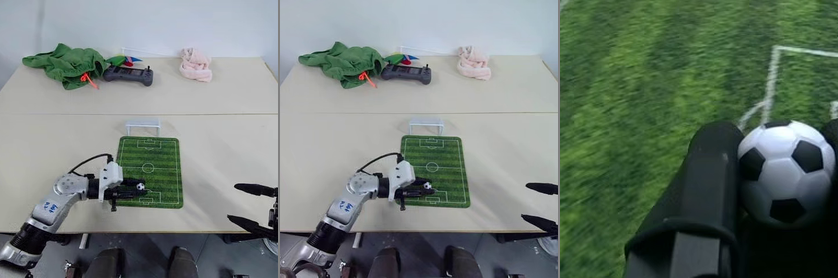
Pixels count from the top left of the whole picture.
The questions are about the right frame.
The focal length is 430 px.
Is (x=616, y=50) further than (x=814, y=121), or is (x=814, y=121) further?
(x=616, y=50)

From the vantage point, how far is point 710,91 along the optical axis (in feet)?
0.428

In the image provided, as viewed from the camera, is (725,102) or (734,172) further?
(725,102)

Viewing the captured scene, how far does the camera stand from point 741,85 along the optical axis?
0.429 ft

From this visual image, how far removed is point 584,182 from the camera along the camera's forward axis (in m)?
0.114

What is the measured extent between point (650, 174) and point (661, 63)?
0.043m

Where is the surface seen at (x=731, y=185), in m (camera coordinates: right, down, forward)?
(0.005, 0.008, 0.070)

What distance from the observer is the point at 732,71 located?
135 mm

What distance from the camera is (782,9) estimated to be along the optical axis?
154 mm

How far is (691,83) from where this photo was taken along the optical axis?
0.438 ft

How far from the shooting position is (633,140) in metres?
0.121

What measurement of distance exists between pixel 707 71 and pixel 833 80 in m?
0.039

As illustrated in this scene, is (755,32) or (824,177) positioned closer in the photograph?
(824,177)

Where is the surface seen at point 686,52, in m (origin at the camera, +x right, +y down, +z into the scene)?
(-0.004, -0.029, 0.143)

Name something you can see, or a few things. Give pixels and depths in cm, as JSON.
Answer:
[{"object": "soccer ball", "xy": [783, 170], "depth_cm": 7.8}]

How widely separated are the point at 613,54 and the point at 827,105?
0.072 m

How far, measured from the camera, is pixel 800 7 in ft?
0.506

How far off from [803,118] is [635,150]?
0.047 m
